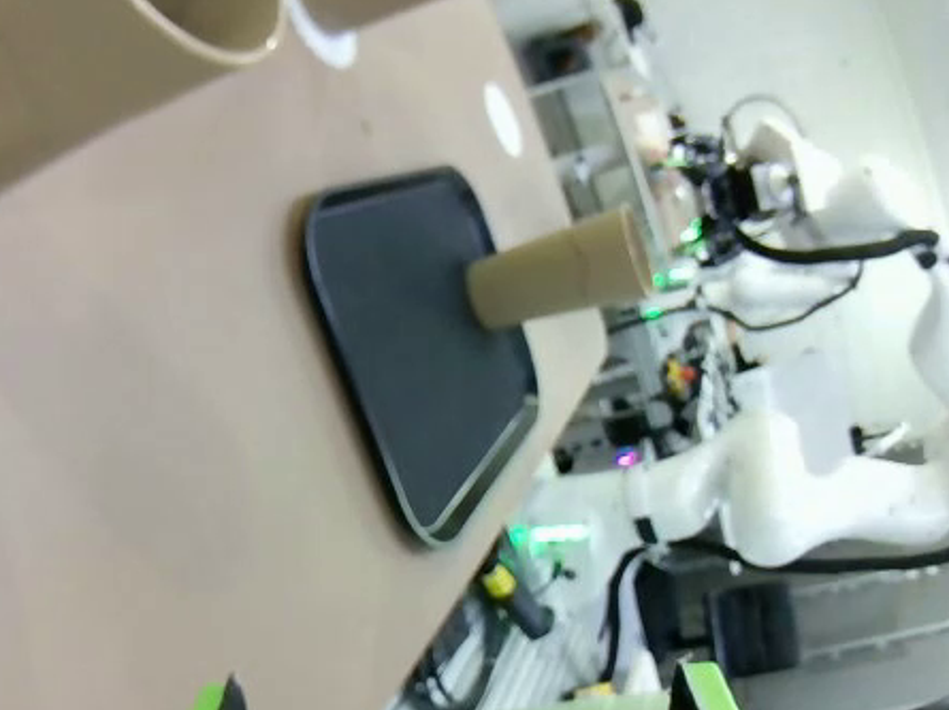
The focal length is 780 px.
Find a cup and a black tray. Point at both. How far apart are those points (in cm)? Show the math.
Cup: at (591, 263), depth ~ 63.7 cm
Black tray: at (440, 389), depth ~ 61.4 cm
Gap across the image ~ 17.0 cm
Depth gap = 63.7 - 61.4 = 2.3 cm
Distance = sqrt(gap across the image**2 + depth gap**2) = sqrt(17.0**2 + 2.3**2) = 17.2 cm
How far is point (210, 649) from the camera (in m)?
0.354
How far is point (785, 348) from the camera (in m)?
2.809
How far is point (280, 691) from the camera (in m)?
0.389
